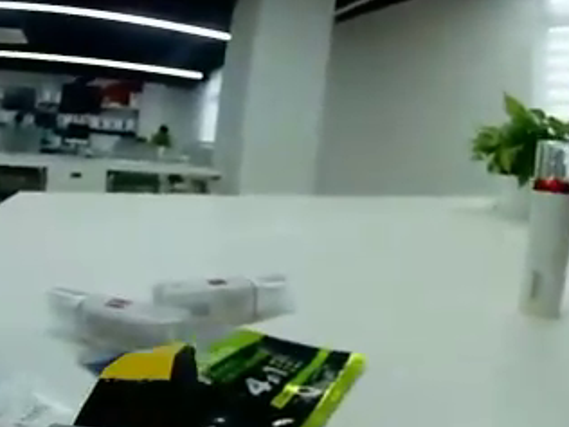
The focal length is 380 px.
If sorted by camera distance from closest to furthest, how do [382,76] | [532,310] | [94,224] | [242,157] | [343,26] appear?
[532,310], [94,224], [242,157], [382,76], [343,26]

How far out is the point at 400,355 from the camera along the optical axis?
0.826 feet

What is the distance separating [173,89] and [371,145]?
343.9 centimetres

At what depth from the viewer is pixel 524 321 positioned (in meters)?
0.29

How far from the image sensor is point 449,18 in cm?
270.8

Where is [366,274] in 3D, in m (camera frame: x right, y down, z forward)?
(0.096, 0.075, 0.450)

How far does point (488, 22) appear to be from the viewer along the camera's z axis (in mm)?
2384

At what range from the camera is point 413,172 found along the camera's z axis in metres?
3.10

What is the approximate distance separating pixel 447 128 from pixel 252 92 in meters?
1.57

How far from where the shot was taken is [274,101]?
2.90 m

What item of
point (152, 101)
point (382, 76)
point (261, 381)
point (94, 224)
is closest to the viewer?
point (261, 381)

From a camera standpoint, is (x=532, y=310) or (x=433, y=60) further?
(x=433, y=60)

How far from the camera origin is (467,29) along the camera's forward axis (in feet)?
8.39

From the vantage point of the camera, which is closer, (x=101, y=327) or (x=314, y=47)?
(x=101, y=327)

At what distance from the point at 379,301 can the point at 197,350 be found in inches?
7.57

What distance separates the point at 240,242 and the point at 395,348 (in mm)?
360

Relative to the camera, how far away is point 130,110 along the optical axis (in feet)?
16.62

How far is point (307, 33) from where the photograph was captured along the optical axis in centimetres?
290.8

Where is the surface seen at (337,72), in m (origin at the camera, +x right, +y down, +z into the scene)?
(0.547, -1.563, 4.046)

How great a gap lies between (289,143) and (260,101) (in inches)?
15.95

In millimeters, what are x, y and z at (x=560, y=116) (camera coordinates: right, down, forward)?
(1787, -630, 1965)

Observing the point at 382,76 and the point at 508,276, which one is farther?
the point at 382,76

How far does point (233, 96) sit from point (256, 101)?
1.028ft
